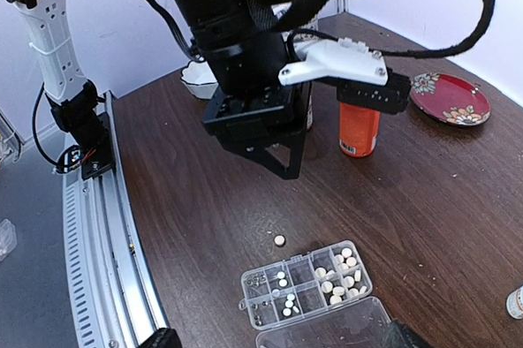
Question: For the shortest reach from an image edge to the orange bottle @ x=358, y=121, should the arm enter from the left or right edge?
Answer: right

Question: Suppose the orange bottle @ x=358, y=121 gets bumped leftward in the photo. Does that move it toward the centre?
Answer: yes

